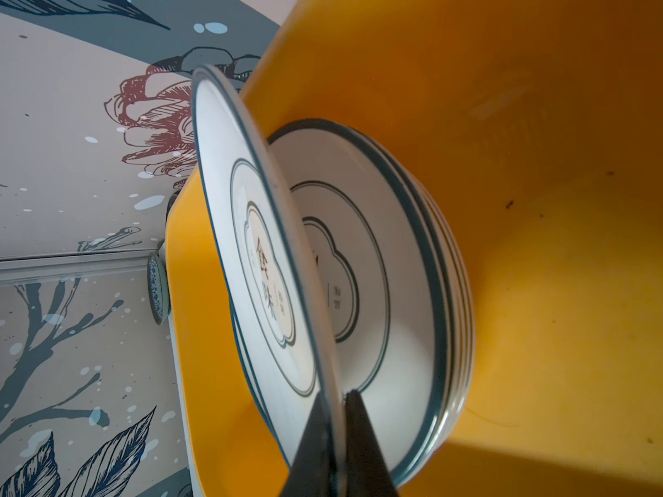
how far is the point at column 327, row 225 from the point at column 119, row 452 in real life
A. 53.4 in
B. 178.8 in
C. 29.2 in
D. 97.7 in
C
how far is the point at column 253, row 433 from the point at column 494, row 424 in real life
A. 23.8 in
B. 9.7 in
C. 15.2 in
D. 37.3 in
B
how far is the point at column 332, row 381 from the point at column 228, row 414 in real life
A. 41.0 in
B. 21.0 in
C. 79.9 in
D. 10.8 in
D
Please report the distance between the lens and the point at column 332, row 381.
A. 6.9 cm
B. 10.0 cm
A
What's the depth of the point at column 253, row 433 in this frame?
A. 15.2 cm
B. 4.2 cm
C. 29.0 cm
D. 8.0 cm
C
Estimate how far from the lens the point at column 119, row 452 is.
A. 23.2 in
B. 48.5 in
A
